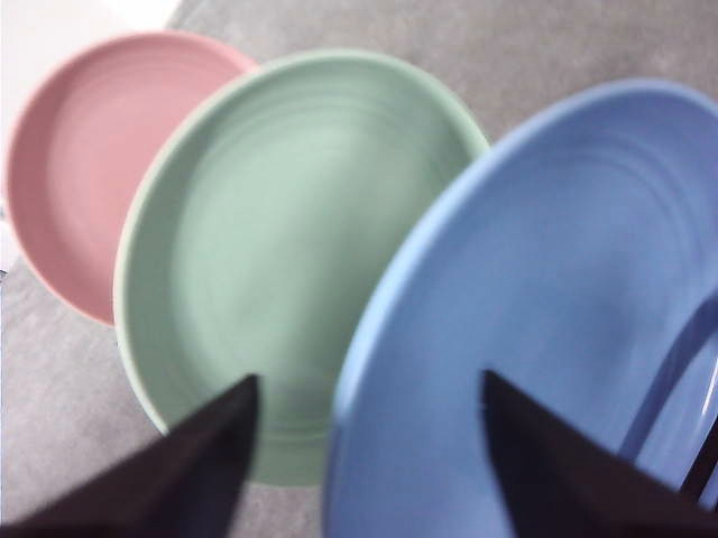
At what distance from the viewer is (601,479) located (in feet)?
0.249

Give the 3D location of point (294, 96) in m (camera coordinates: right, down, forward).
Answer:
(-0.029, -0.067, 0.200)

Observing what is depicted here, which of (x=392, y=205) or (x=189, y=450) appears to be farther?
(x=392, y=205)

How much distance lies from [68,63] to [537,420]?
314 mm

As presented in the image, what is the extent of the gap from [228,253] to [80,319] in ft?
1.452

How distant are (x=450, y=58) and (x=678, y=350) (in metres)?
0.287

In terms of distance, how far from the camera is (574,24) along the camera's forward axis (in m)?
0.350

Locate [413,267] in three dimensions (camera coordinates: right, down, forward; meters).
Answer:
(0.010, 0.000, 0.115)

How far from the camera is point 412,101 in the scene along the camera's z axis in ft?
0.735

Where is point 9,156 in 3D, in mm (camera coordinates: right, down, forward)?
(-200, -62, 283)

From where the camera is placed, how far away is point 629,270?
0.594ft

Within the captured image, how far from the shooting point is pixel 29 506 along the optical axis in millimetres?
477

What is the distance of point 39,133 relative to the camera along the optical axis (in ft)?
0.966

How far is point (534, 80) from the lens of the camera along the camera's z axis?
1.148 feet

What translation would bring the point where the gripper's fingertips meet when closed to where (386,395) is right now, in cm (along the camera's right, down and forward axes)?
(0.4, 0.4, 0.9)

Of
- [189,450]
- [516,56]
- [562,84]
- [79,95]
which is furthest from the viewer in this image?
[516,56]

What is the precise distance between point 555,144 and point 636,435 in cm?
13.5

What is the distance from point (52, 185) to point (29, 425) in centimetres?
35.1

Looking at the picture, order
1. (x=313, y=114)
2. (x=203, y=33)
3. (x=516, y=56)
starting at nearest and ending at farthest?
1. (x=313, y=114)
2. (x=516, y=56)
3. (x=203, y=33)

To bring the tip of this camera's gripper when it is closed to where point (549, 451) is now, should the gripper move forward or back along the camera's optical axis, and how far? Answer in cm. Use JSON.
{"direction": "back", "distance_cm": 3.9}

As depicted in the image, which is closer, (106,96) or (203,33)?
(106,96)

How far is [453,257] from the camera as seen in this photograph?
13.3 centimetres

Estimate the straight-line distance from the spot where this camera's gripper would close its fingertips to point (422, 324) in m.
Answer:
0.024

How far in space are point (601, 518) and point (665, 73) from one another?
12.24 inches

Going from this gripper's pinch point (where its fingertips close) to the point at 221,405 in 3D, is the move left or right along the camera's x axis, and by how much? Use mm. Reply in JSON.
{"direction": "left", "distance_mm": 31}

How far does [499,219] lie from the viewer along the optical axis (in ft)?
0.461

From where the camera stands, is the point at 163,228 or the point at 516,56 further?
the point at 516,56
